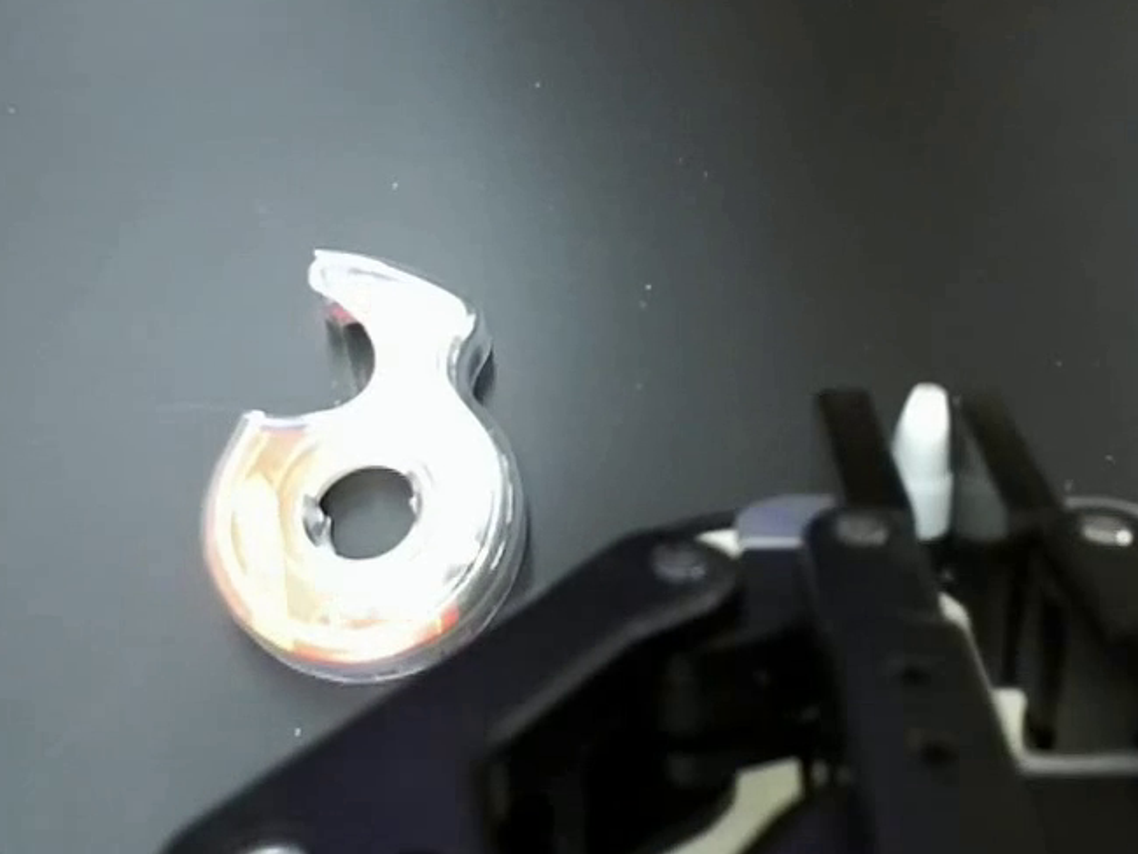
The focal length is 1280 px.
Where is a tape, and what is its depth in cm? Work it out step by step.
Location: (400, 433)
Edge pixels: (297, 668), (466, 305)
Size in the image = √((466 − 297)² + (668 − 305)²) = 400 px
True size ≈ 8.5 cm
Depth = focal length × true size ÷ size in the image = 1280 × 8.5 ÷ 400 = 27.2 cm
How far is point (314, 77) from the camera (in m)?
0.332
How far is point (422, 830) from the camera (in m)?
0.087
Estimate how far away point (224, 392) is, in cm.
29.5
